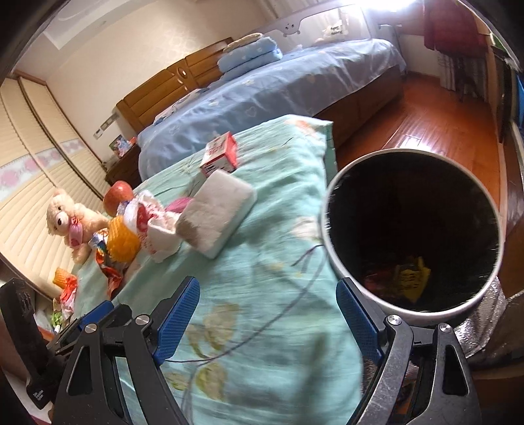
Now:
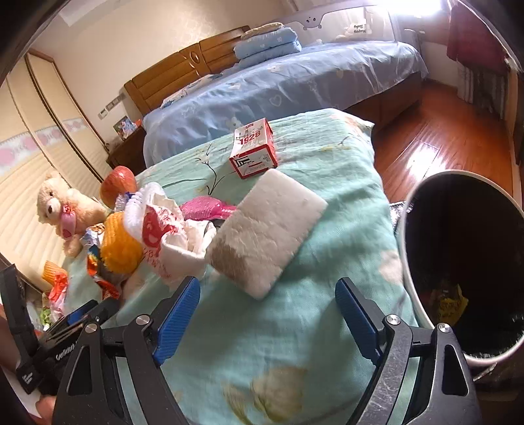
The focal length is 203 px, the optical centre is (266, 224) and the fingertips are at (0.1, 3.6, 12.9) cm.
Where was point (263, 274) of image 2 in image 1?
[208, 237]
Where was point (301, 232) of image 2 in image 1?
[234, 209]
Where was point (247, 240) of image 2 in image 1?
[198, 216]
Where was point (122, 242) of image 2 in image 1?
[123, 236]
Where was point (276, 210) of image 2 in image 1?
[217, 196]
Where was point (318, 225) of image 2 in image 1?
[254, 206]
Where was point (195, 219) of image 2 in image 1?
[173, 212]
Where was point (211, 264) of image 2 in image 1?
[178, 235]
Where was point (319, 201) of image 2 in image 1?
[247, 187]
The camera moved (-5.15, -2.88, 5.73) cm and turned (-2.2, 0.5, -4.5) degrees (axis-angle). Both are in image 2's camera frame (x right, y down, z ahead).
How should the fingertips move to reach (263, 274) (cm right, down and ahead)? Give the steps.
Match in image 1: (208, 237)
Lens distortion: small
Corrected for the turn = (208, 237) rotated by (2.2, -0.5, 4.5) degrees = (206, 225)
Parallax in x = 206 - 263 = -57 px
Pixels from centre = 206 - 266 = -60 px
Depth = (focal length * move right - pixels from centre * move ahead) / parallax = (203 * (-5.15) - (-60) * 5.73) / (-57) = (-1045.45 - (-343.8)) / (-57) = -701.65 / (-57) = 12.3 cm
Right of the camera = (x - centre x) * depth / focal length = (263 - 266) * 12.3 / 203 = -0.2 cm
Down from the camera = (y - centre y) * depth / focal length = (274 - 224) * 12.3 / 203 = 3.0 cm
From the fingertips = (right, down, depth) - fingertips = (-0.2, 3.0, 12.3) - (0.1, 3.6, 12.9) = (-0.3, -0.6, -0.6) cm
If I closed now, would that point be between the fingertips? yes
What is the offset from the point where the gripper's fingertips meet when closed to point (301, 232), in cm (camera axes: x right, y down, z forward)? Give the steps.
Match in image 1: (234, 209)
Lens distortion: small
Corrected for the turn = (234, 209) rotated by (2.2, -0.5, 4.5) degrees = (234, 199)
Parallax in x = 234 - 301 = -67 px
Pixels from centre = 234 - 266 = -32 px
Depth = (focal length * move right - pixels from centre * move ahead) / parallax = (203 * (-5.15) - (-32) * 5.73) / (-67) = (-1045.45 - (-183.36)) / (-67) = -862.09 / (-67) = 12.9 cm
Right of the camera = (x - centre x) * depth / focal length = (301 - 266) * 12.9 / 203 = 2.2 cm
Down from the camera = (y - centre y) * depth / focal length = (232 - 224) * 12.9 / 203 = 0.5 cm
From the fingertips = (right, down, depth) - fingertips = (2.2, 0.5, 12.9) - (0.1, 3.6, 12.9) = (2.1, -3.1, 0.0) cm
If I closed now, would that point be between the fingertips? no
